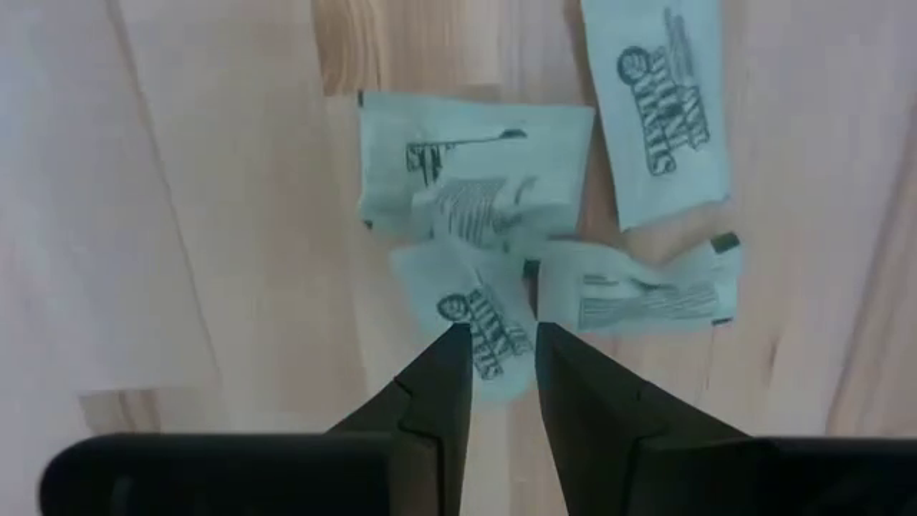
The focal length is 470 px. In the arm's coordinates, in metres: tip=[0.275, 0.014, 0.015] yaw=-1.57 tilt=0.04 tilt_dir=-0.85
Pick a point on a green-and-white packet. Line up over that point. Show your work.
Green-and-white packet: at (463, 285)
Spot straight below the gripper: (495, 303)
Gap right in the picture ~ -0.009 m
Gap up in the picture ~ 0.006 m
Picture right, in the arm's axes = (cos(yaw), sin(yaw)) = (cos(-1.57), sin(-1.57)) = (0.001, -1.000)
Picture up, in the arm's axes = (-sin(yaw), cos(yaw)) = (1.000, 0.001)
Move = gap right * picture right + gap up * picture up = -0.009 * (0.001, -1.000) + 0.006 * (1.000, 0.001) = (0.006, 0.009) m
Target = tip + move = (0.275, 0.014) + (0.006, 0.009) = (0.281, 0.023) m
Length of the move = sqrt(0.006**2 + 0.009**2) = 0.011 m
Lined up before moving (within 0.02 m)? 0.011 < 0.02, so yes
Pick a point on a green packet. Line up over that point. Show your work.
Green packet: at (654, 37)
Spot straight below the gripper: (495, 303)
Gap right in the picture ~ 0.038 m
Gap up in the picture ~ 0.068 m
Picture right, in the arm's axes = (cos(yaw), sin(yaw)) = (cos(-1.57), sin(-1.57)) = (0.001, -1.000)
Picture up, in the arm's axes = (-sin(yaw), cos(yaw)) = (1.000, 0.001)
Move = gap right * picture right + gap up * picture up = 0.038 * (0.001, -1.000) + 0.068 * (1.000, 0.001) = (0.068, -0.038) m
Target = tip + move = (0.275, 0.014) + (0.068, -0.038) = (0.343, -0.024) m
Length of the move = sqrt(0.068**2 + (-0.038)**2) = 0.078 m
Lined up before moving (within 0.02 m)? 0.078 >= 0.02, so no
